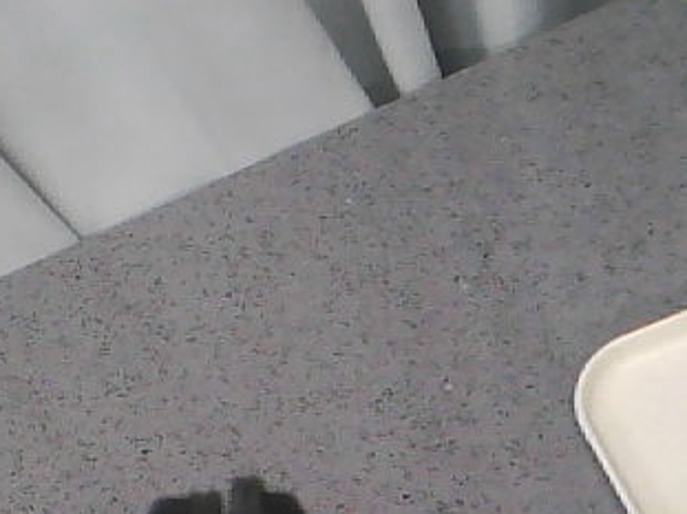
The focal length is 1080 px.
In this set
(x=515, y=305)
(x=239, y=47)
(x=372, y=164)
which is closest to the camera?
(x=515, y=305)

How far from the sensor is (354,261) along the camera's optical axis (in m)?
0.580

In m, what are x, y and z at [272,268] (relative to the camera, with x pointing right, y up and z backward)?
(-0.039, -0.006, -0.591)

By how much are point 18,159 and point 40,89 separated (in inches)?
2.05

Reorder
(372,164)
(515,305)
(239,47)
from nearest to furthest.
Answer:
1. (515,305)
2. (239,47)
3. (372,164)

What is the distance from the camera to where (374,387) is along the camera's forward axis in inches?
20.93

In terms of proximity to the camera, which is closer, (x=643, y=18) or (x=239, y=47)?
(x=239, y=47)

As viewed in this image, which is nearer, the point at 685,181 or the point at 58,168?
the point at 685,181

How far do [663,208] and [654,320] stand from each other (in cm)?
6.4

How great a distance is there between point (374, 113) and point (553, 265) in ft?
0.503

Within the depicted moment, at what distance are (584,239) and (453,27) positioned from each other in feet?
0.568

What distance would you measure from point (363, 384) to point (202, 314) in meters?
0.107

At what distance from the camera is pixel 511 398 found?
0.508 metres

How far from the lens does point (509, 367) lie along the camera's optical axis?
518 millimetres

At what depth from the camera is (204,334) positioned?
578mm

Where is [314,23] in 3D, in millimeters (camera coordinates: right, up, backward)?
(-16, 126, -595)

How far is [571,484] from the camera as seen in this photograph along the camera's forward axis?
1.565 ft

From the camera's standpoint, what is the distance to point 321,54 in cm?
60.6

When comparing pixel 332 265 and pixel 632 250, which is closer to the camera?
pixel 632 250

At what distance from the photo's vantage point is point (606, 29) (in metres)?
0.626

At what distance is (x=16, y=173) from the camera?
0.597 meters

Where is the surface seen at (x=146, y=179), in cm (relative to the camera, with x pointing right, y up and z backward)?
(-11.5, 4.6, -63.1)

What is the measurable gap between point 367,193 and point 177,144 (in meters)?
0.112
